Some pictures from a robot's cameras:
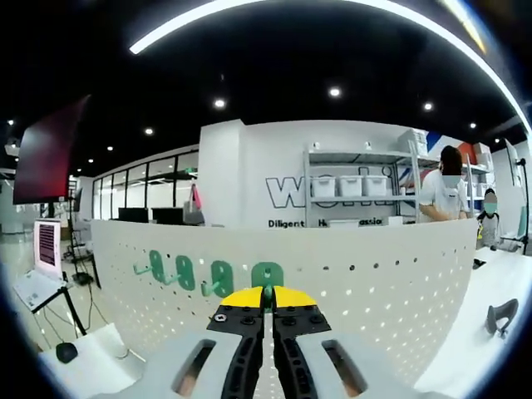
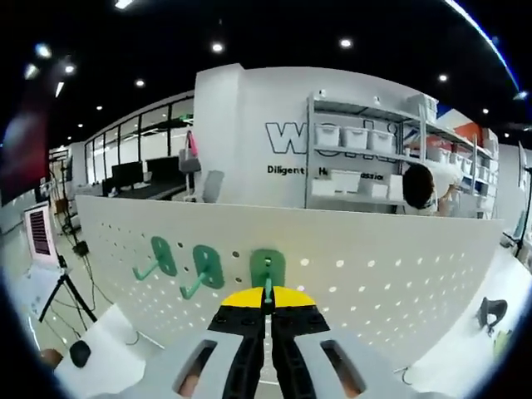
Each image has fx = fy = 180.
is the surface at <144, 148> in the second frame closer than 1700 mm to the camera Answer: nope
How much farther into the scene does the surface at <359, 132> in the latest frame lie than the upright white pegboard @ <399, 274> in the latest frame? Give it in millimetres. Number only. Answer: 1547
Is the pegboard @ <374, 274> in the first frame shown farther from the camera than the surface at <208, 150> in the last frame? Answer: nope
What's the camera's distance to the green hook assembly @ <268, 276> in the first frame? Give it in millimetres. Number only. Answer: 131
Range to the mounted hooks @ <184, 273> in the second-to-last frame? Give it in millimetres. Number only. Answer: 181
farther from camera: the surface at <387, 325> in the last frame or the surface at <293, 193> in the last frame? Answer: surface at <293, 193> in the last frame
